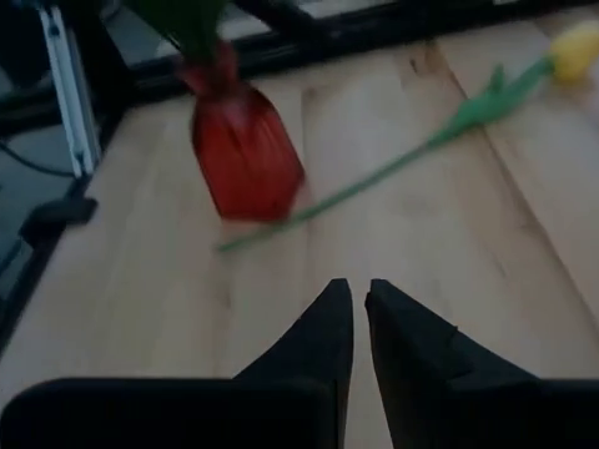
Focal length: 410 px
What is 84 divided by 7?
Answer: 12
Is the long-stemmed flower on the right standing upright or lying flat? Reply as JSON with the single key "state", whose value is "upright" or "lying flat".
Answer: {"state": "lying flat"}
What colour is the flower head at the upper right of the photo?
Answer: Yellow
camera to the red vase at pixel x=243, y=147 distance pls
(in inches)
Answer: around 9.8 inches
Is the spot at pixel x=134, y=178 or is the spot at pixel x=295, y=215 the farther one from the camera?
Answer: the spot at pixel x=134, y=178
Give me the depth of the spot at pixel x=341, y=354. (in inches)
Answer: around 2.6 inches
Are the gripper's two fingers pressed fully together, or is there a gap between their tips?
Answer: A small gap between them
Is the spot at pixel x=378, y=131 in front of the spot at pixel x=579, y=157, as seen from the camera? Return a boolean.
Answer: false
